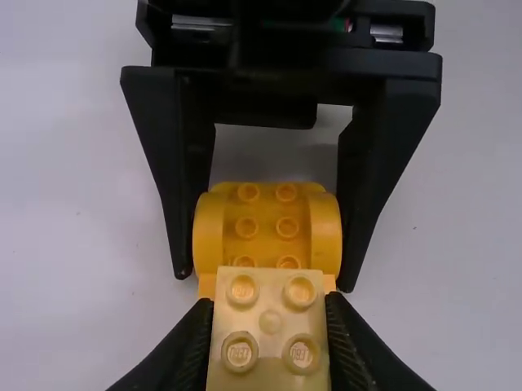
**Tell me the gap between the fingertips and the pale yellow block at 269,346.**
1 centimeter

